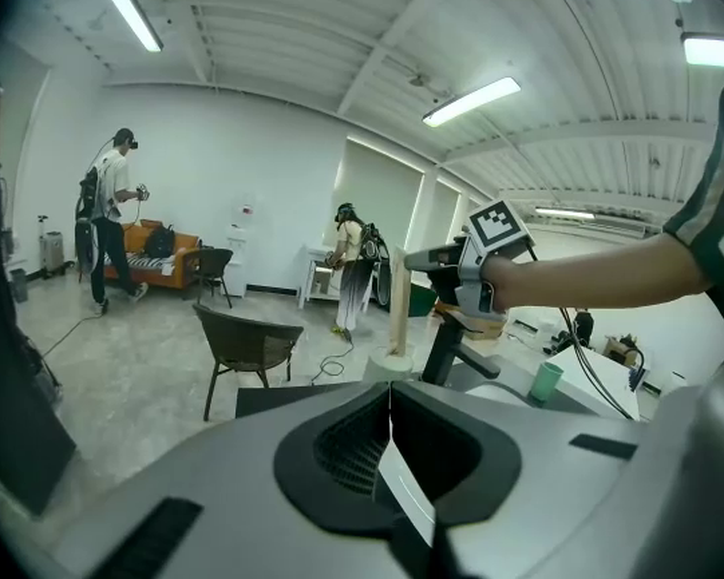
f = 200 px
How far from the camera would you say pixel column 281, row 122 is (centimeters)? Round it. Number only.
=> 221
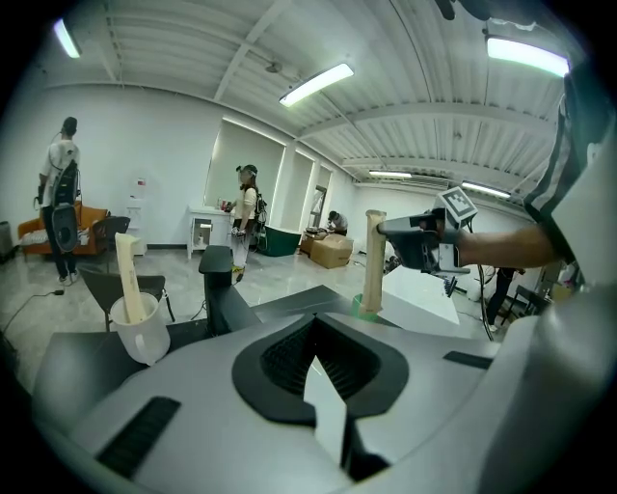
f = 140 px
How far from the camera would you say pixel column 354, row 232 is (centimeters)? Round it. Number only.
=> 524
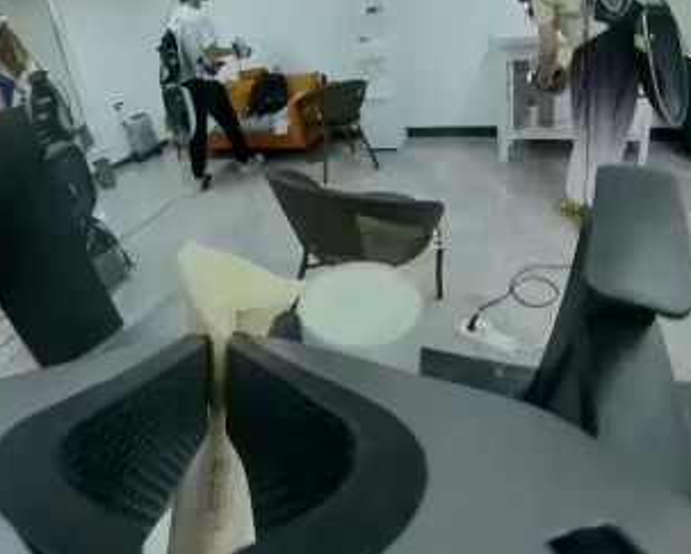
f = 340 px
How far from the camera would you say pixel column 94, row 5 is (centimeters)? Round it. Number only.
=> 229
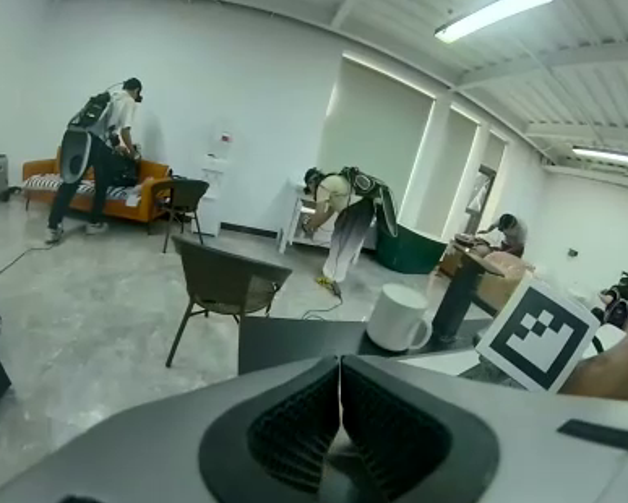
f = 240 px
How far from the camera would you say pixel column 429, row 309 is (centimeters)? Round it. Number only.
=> 232
